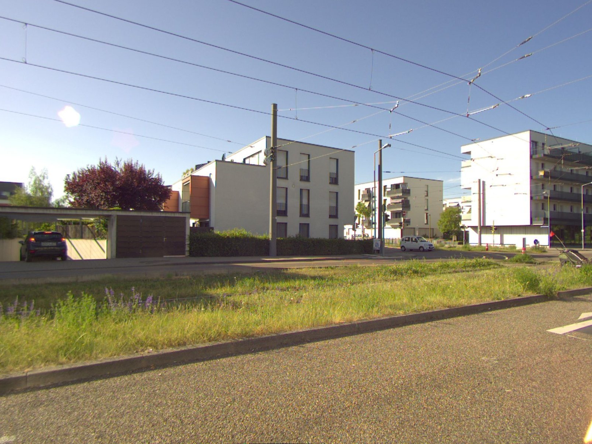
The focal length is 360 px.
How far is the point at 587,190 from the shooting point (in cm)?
6379

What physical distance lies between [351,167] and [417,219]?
48.8 m

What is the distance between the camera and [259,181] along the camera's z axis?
2873 cm

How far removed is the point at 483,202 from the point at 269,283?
5873 centimetres

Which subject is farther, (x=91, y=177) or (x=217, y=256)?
(x=91, y=177)

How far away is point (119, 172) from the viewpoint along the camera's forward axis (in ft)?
89.2

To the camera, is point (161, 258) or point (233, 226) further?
point (233, 226)

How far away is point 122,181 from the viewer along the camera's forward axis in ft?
86.3

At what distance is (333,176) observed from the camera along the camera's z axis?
3343 centimetres

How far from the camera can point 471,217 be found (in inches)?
2428

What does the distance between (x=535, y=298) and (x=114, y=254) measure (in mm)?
19090

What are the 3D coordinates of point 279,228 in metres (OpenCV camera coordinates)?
(-1.36, 0.54, 30.07)

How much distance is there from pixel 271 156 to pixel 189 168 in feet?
39.2

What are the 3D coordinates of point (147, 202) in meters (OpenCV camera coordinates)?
(-10.95, -1.41, 26.37)

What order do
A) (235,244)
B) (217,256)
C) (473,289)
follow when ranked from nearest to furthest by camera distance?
(473,289) → (217,256) → (235,244)

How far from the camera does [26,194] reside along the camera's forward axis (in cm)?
4967

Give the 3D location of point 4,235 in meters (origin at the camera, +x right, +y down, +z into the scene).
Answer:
(-20.57, 0.89, 24.77)

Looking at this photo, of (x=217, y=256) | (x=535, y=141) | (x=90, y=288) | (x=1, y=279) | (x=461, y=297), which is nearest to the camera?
(x=461, y=297)

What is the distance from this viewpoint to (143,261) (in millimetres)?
17786

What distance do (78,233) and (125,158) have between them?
6.44 metres

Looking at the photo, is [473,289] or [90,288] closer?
[473,289]

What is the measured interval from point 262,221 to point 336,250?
6.18 meters

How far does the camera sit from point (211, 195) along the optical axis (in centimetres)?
2698
